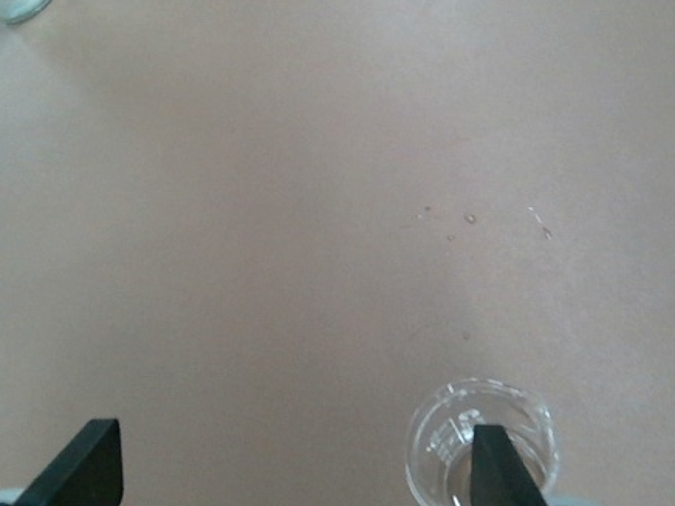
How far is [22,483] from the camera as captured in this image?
310mm

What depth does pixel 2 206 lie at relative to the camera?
457 mm

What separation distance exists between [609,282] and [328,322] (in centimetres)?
13.3

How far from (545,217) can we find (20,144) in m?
0.429

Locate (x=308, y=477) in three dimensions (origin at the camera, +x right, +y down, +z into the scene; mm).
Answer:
(-12, 97, 264)

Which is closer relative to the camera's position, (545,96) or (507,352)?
(507,352)

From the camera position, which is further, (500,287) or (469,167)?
(469,167)

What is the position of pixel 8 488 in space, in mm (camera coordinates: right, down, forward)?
(-167, 119, 310)

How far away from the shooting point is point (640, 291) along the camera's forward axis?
26.1cm

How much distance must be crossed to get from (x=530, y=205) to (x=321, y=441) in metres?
0.154

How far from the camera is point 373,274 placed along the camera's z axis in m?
0.311

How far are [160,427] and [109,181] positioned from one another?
0.665 feet

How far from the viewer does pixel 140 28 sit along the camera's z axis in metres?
0.549

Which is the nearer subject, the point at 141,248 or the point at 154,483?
the point at 154,483

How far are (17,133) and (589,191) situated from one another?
0.462m

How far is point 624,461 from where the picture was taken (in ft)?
0.747

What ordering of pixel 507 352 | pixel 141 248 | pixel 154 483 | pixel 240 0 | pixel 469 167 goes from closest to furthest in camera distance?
pixel 507 352 < pixel 154 483 < pixel 469 167 < pixel 141 248 < pixel 240 0

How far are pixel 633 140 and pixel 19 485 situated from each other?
36.1cm

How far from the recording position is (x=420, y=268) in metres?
0.304

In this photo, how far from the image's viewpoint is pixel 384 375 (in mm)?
279

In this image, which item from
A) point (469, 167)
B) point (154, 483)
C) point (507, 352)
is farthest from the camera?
point (469, 167)

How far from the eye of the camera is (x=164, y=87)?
1.566 feet

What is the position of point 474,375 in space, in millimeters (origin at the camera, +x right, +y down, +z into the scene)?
(60, 53, 265)
